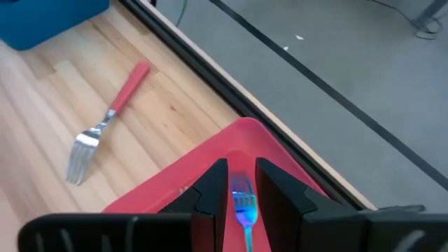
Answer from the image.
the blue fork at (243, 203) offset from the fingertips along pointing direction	10.6 cm.
